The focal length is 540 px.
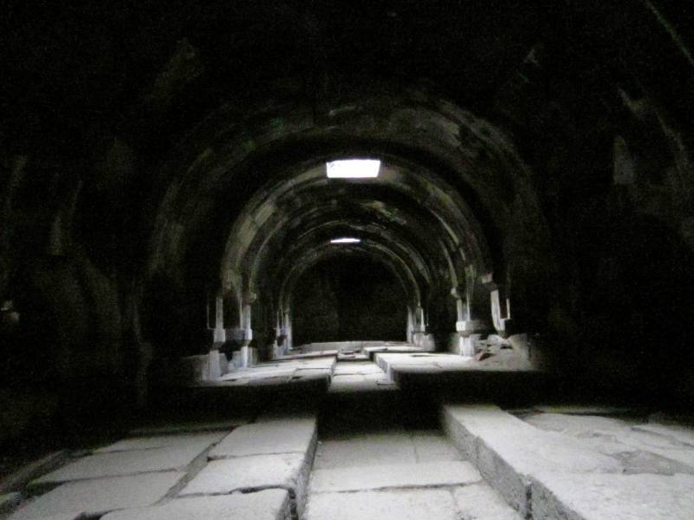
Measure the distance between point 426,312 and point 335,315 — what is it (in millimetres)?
7589

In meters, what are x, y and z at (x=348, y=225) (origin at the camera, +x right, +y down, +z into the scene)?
(0.04, -0.81, 12.55)

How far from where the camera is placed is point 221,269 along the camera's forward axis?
690cm

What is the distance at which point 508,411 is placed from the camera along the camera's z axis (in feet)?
12.8

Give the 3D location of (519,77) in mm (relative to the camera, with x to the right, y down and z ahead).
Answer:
(1420, -1499, 4420)

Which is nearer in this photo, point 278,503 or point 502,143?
point 278,503

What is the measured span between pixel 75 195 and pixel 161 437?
1.84 metres

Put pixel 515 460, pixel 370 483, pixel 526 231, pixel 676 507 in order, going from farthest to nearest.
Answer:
pixel 526 231 > pixel 370 483 > pixel 515 460 > pixel 676 507

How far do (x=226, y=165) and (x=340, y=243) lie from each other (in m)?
8.75

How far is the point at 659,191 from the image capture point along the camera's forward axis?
12.5ft

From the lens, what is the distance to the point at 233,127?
5.44 meters

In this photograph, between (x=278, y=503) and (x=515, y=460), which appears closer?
(x=278, y=503)

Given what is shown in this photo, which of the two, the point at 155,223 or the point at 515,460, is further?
the point at 155,223

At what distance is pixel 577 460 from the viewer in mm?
2309

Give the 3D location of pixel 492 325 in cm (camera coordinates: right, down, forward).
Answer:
(238, 108, 882)

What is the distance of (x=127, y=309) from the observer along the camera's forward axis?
4.67 metres

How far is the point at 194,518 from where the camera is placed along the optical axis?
1.85 meters

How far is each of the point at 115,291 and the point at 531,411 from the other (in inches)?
138

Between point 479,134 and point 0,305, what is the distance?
14.7 feet

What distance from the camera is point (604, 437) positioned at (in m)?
2.98

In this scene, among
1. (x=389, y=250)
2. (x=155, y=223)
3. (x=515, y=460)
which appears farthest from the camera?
(x=389, y=250)

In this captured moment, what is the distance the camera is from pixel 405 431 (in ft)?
13.7

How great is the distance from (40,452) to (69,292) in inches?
55.1
